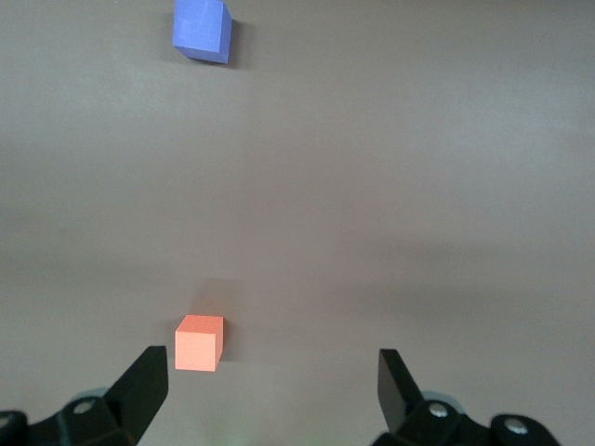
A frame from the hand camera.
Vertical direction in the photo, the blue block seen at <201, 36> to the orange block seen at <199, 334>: down.
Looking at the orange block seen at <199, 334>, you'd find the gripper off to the right in this shot.
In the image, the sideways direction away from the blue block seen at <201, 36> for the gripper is right.
